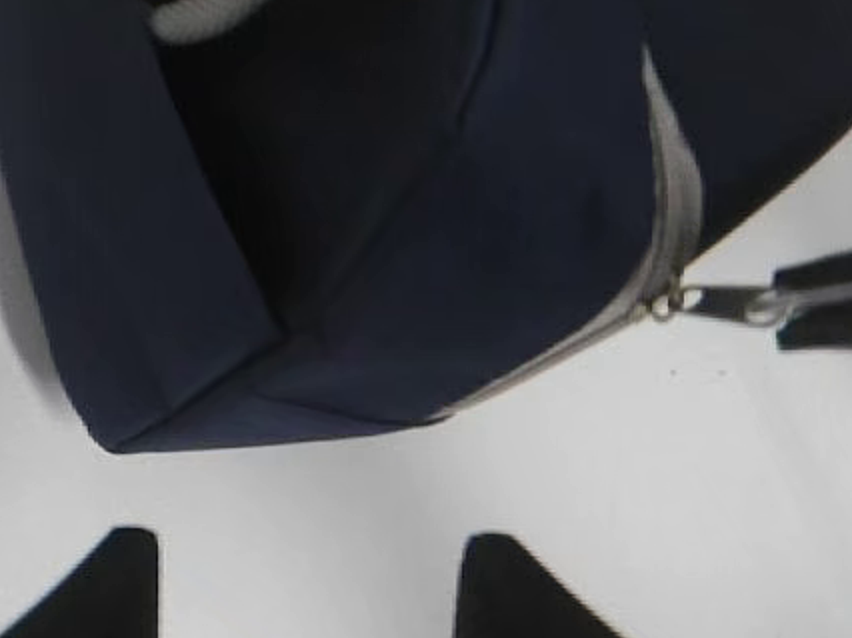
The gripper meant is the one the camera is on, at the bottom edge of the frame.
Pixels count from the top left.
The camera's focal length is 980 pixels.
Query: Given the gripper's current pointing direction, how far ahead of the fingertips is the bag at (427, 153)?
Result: 8.6 centimeters
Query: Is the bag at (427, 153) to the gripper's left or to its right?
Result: right
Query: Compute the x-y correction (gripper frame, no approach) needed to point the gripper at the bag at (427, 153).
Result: right by 2.1 centimeters, up by 4.4 centimeters
